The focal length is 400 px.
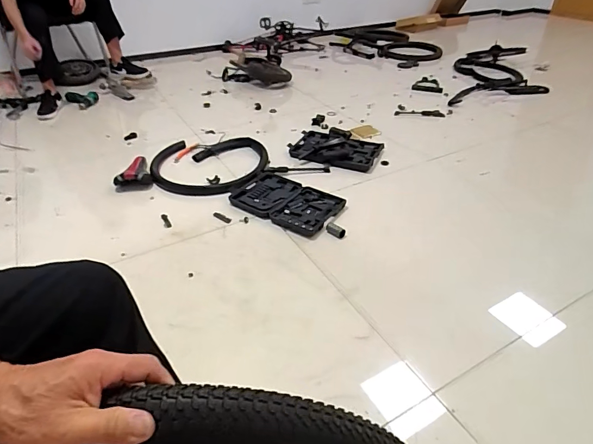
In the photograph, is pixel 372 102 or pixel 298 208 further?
pixel 372 102

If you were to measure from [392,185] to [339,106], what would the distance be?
0.785 m

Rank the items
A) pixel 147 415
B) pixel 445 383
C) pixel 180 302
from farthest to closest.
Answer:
pixel 180 302
pixel 445 383
pixel 147 415

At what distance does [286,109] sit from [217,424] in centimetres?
201.8

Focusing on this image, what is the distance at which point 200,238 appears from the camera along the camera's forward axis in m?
1.311

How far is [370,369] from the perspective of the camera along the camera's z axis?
3.133 ft

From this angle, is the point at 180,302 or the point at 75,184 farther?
the point at 75,184

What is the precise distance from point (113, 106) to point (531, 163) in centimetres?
213.5

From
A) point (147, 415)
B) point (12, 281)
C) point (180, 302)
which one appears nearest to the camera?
point (147, 415)

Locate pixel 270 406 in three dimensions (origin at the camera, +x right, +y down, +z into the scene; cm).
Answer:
(-2.1, 15.0, 33.6)

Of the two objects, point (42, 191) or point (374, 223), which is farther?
point (42, 191)

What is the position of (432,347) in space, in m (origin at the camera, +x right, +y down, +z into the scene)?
(0.326, 0.299, 0.993)

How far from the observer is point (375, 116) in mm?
2104

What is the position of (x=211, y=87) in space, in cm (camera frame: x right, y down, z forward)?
(-53.8, -86.0, 251.3)

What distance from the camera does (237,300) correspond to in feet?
3.698

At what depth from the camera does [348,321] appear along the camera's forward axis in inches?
41.36

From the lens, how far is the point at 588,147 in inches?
67.08

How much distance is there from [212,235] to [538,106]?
1841 millimetres

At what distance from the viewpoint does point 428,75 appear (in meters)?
2.560

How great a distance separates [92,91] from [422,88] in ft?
6.412

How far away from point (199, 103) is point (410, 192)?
138.6 cm

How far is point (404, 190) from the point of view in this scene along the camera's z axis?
5.159 feet

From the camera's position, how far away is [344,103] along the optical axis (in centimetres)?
220.2
